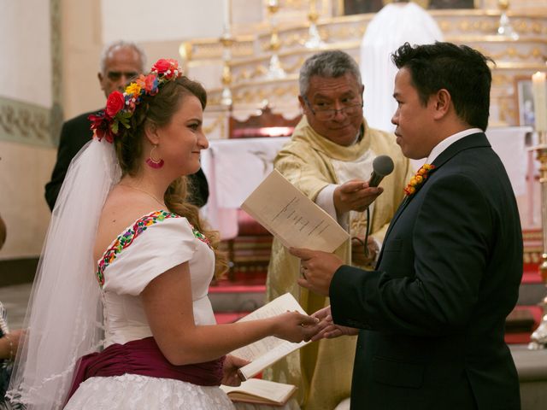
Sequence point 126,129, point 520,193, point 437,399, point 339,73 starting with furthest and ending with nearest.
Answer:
1. point 520,193
2. point 339,73
3. point 126,129
4. point 437,399

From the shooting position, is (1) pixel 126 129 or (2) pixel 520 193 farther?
(2) pixel 520 193

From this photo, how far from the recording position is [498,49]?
10508 mm

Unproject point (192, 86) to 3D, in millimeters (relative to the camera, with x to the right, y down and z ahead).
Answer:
(-263, -386, 2447)

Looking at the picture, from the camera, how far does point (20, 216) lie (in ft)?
32.5

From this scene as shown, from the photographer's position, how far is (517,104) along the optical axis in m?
9.98

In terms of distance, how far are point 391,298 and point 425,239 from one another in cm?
18

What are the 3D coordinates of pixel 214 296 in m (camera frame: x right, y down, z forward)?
(-0.48, 0.75, 6.11)

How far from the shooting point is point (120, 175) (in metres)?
2.49

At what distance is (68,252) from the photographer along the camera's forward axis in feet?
7.88

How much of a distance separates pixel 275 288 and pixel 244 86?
7824 millimetres

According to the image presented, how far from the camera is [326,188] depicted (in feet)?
10.0

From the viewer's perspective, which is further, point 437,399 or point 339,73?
point 339,73

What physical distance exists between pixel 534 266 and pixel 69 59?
820 cm

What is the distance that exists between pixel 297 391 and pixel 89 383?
51.5 inches

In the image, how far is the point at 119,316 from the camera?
2.24m

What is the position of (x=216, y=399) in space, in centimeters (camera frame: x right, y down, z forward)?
(-17, 59, 229)

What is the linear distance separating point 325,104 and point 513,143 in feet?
12.1

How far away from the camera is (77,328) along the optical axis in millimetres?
2414

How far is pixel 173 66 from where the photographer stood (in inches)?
97.2

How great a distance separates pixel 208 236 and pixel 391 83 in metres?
6.21

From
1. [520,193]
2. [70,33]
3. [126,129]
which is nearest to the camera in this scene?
[126,129]
